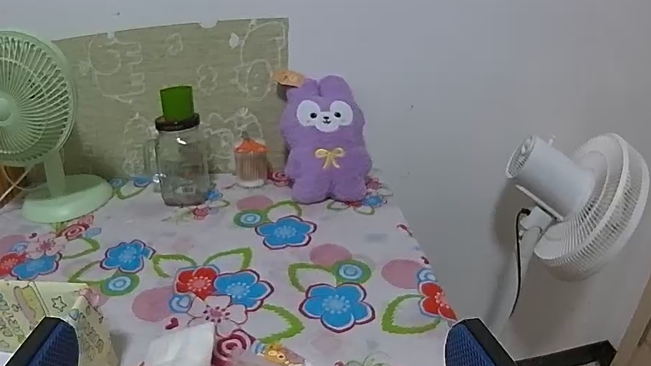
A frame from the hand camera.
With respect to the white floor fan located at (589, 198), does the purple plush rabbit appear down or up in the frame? up
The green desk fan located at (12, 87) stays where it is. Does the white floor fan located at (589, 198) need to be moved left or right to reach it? left
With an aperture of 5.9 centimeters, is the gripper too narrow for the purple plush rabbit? yes
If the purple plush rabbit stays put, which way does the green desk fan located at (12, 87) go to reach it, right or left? right
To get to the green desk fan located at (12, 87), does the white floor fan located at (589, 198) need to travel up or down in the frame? up
